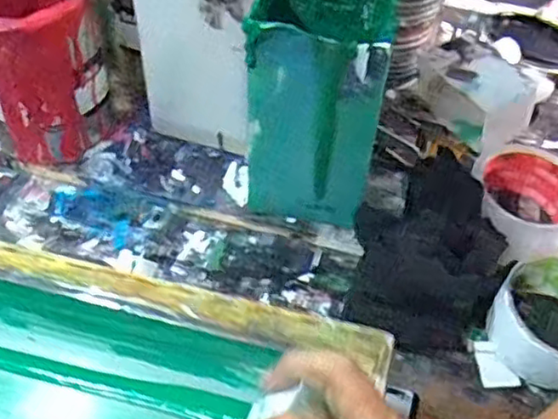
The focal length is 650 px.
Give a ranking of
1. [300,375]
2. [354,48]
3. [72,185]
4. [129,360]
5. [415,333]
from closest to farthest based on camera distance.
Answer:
[300,375], [354,48], [129,360], [415,333], [72,185]

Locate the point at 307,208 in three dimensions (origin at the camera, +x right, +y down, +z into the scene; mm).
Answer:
(22, -1, 511)

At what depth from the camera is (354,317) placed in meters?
0.494

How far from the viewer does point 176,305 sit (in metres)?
0.413

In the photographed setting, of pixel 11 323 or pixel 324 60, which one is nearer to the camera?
pixel 324 60

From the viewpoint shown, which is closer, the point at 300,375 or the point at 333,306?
the point at 300,375

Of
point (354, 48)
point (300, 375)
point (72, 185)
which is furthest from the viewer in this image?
point (72, 185)

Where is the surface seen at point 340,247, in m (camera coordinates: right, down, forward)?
(0.049, 0.031, 0.524)

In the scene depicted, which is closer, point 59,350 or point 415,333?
point 59,350

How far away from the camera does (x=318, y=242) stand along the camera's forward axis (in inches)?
20.83

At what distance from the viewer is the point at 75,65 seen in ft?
1.665

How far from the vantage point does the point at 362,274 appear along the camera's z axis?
20.15 inches

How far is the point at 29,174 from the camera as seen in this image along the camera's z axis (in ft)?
1.881

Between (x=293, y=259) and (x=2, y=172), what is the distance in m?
0.273

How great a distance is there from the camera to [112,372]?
0.425m

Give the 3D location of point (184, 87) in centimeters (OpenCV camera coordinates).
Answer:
(-8.0, -10.3, 53.9)

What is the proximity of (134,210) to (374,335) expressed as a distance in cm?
25.2

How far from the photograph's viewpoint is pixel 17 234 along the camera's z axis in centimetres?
54.0

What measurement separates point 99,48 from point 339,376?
363 millimetres

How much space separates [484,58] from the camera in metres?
0.563

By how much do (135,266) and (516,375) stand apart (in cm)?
29.5

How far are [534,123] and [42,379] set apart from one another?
497 millimetres

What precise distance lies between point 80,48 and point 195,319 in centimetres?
24.1
